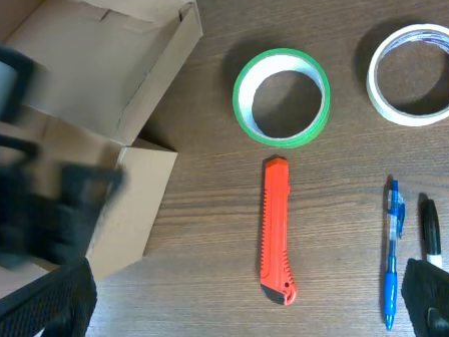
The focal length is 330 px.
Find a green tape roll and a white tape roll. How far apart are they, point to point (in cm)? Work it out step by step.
Green tape roll: pixel (278, 60), depth ≈ 31.2 cm
White tape roll: pixel (436, 35), depth ≈ 29.8 cm
Difference in the image plane ≈ 14.7 cm
Depth difference = 31.2 − 29.8 = 1.4 cm
Distance = √(difference in the image plane² + depth difference²) = √(14.7² + 1.4²) = 14.8 cm
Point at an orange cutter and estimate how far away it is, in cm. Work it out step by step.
Location: (278, 283)
Opposite edges: (270, 161), (279, 303)
Size in the image = √((279 − 270)² + (303 − 161)²) = 142 px
Physical size ≈ 14.6 cm
Distance = focal length × physical size ÷ size in the image = 330 × 14.6 ÷ 142 = 33.9 cm
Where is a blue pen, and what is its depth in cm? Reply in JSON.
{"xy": [396, 201], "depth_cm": 31.1}
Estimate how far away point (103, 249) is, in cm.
29.7
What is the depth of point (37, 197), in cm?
19.8
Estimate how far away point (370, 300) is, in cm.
32.1
